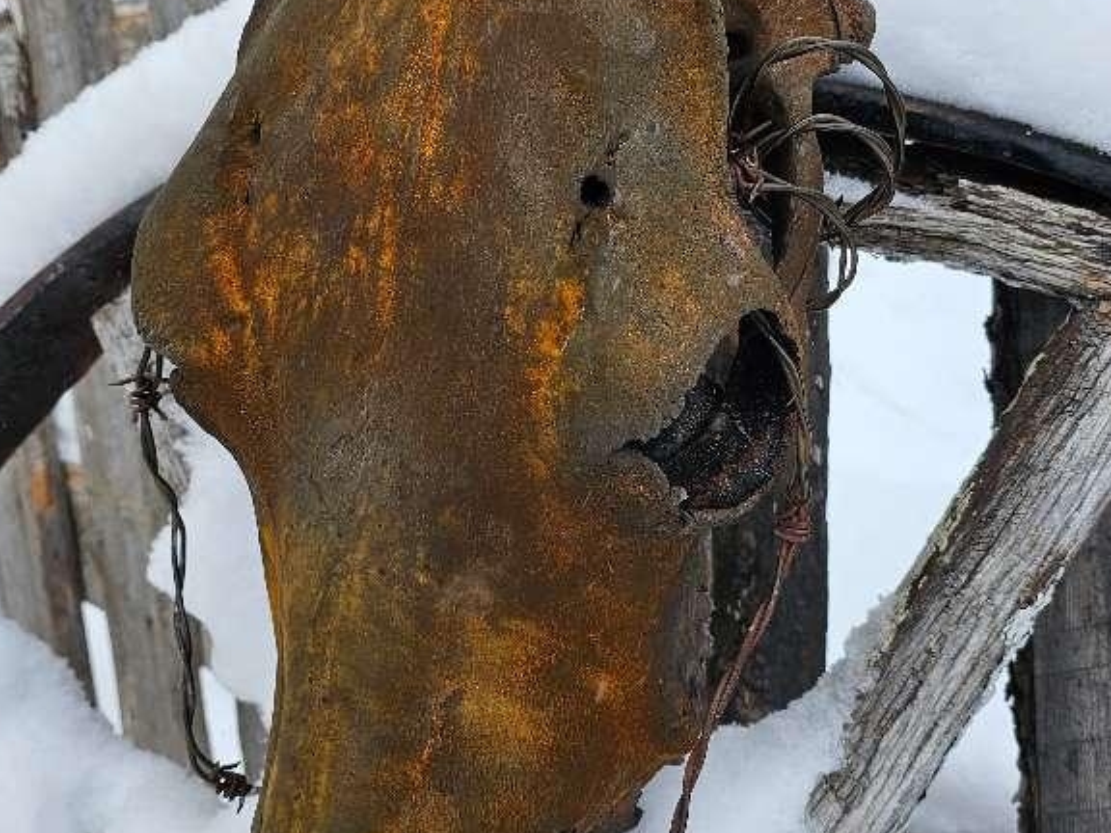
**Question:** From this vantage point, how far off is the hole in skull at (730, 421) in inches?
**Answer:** 23.9 inches.

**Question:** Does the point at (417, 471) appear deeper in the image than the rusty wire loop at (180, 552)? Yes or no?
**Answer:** No.

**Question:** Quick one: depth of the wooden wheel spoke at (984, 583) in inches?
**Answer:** 30.4 inches.

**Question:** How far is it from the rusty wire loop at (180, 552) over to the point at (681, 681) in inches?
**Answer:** 9.2 inches.

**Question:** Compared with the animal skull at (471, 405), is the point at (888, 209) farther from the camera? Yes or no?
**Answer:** Yes.

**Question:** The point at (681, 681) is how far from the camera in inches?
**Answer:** 24.4 inches.

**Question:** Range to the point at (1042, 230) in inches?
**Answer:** 28.9 inches.

